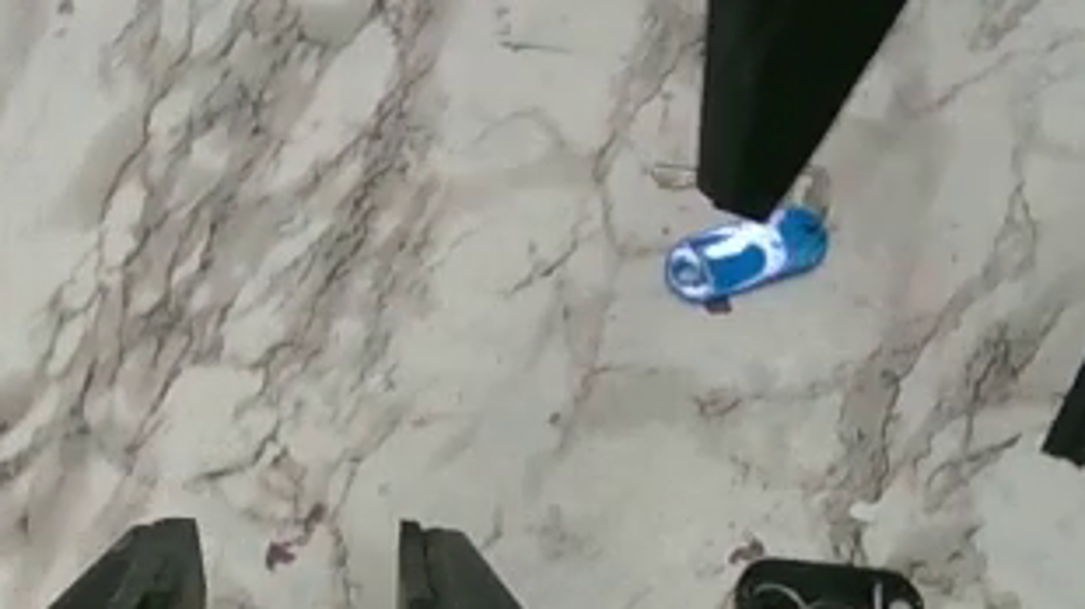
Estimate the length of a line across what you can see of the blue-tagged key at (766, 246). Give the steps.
Physical size: about 4.9 cm
Endpoints: (671, 283), (824, 224)
Size in pixels = sqrt((824 - 671)^2 + (283 - 224)^2) = 164 px
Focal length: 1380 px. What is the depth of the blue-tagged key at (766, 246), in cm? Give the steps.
Depth = focal length * physical size / size in pixels = 1380 * 4.9 / 164 = 41.2 cm
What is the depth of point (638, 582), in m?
0.39
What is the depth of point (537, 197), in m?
0.45
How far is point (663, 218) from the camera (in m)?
0.43
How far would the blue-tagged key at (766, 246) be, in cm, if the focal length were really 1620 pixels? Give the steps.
Depth = focal length * physical size / size in pixels = 1620 * 4.9 / 164 = 48.4 cm
